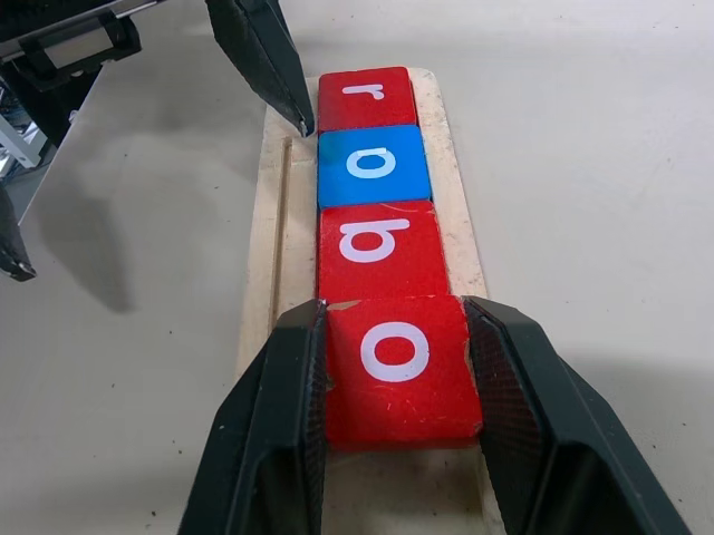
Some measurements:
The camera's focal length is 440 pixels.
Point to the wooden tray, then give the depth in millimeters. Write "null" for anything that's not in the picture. (273, 255), 120 millimeters
